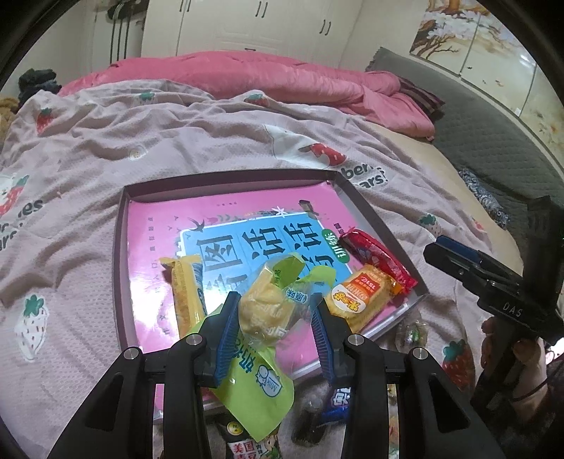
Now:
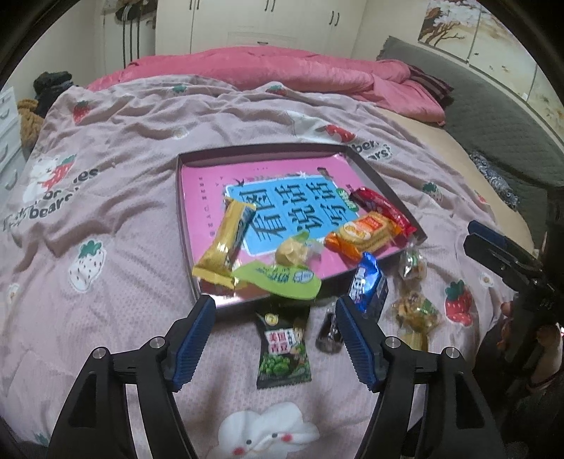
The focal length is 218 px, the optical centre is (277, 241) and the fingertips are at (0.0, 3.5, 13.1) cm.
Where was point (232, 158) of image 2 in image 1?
[192, 190]
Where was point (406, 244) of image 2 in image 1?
[404, 300]
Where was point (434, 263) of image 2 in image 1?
[433, 321]
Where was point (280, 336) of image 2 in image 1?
[247, 446]
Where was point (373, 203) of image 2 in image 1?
[368, 252]
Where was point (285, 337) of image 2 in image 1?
[253, 447]
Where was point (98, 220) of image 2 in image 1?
[37, 273]
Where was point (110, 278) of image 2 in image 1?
[52, 352]
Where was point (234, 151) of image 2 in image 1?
[194, 181]
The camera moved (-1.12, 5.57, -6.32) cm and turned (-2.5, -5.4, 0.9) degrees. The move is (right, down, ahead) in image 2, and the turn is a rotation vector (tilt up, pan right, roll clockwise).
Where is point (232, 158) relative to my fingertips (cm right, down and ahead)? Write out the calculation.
In image 1: (192, 190)
Lens distortion: too large to triangulate
Depth by eye ≈ 30.7 cm
Right of the camera ≈ -6.7 cm
Down from the camera ≈ -12.6 cm
From the fingertips = (right, down, depth) - fingertips = (-6.7, -12.6, 30.7) - (0.0, 3.5, 13.1) = (-6.7, -16.1, 17.6) cm
If I closed now, would that point be between the fingertips? no
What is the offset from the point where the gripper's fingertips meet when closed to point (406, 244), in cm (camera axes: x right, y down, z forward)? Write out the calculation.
In image 1: (404, 300)
Lens distortion: too large to triangulate
Depth by eye ≈ 27.4 cm
Right of the camera ≈ 18.6 cm
Down from the camera ≈ 0.3 cm
From the fingertips = (right, down, depth) - fingertips = (18.6, 0.3, 27.4) - (0.0, 3.5, 13.1) = (18.6, -3.2, 14.3) cm
If I closed now, would that point be between the fingertips? no
